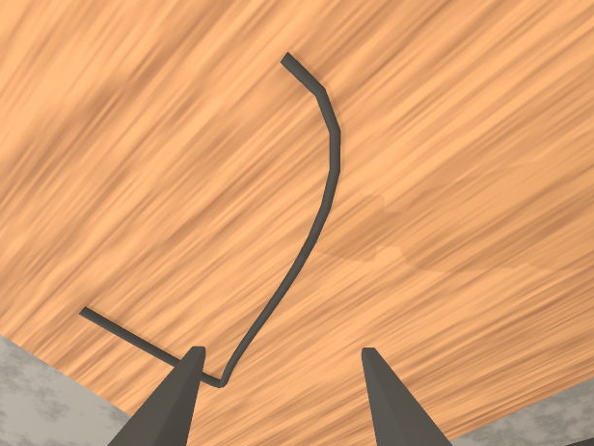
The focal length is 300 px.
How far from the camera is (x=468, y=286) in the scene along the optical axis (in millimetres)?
188

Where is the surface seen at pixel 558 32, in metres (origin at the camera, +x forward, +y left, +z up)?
(0.135, -0.116, 0.084)

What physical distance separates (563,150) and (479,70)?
62 mm

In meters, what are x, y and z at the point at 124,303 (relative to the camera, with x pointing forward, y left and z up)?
(0.199, 0.114, -0.053)

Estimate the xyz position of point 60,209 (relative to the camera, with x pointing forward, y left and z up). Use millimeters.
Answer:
(173, 136, 7)

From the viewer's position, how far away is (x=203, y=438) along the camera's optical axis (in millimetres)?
254

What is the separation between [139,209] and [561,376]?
30.7 centimetres

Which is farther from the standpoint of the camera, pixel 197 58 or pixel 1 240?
pixel 1 240

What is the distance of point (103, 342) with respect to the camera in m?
0.21

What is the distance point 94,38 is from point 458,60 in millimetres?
167

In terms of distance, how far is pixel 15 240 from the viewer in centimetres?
18.2

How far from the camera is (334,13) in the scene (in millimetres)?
133

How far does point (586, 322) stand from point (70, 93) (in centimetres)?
33.0

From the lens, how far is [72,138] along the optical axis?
6.18 inches

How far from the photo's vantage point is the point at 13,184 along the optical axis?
0.17m

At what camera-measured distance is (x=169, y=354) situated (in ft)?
0.70

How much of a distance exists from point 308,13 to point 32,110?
14.4 centimetres

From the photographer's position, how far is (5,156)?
16.2 cm

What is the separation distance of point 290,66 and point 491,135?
10.5cm

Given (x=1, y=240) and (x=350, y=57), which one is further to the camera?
(x=1, y=240)
